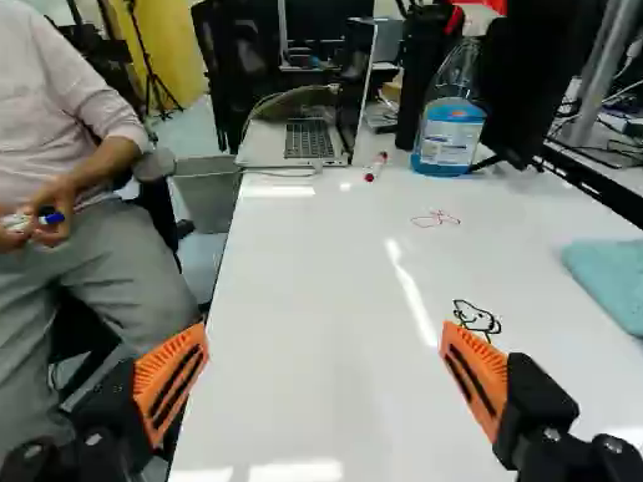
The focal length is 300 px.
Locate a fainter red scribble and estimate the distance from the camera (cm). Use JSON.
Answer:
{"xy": [436, 219], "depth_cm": 44.4}

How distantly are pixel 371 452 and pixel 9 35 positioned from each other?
32.15 inches

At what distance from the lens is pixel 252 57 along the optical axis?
125.5 cm

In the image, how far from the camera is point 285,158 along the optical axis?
1.909ft

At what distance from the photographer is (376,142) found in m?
0.721

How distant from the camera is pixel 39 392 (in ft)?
1.503

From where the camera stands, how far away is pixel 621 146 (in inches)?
26.70

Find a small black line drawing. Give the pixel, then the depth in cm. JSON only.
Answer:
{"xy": [479, 316], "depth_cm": 29.1}

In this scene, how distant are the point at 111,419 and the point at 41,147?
0.653 meters

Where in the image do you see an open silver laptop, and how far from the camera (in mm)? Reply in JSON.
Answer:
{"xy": [309, 141], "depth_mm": 658}

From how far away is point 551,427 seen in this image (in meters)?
0.097

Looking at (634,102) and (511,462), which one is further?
(634,102)

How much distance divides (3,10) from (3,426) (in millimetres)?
673

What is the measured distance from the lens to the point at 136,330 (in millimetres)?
509

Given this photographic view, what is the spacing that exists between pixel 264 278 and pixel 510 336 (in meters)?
0.251

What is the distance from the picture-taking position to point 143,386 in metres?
0.120

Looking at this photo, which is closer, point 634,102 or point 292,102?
point 292,102

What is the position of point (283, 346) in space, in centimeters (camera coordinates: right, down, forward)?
(-3.3, 9.3, 25.5)

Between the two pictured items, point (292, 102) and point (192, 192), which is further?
point (192, 192)

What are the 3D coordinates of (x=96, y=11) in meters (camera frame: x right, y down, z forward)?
(-1.804, -1.836, 2.493)
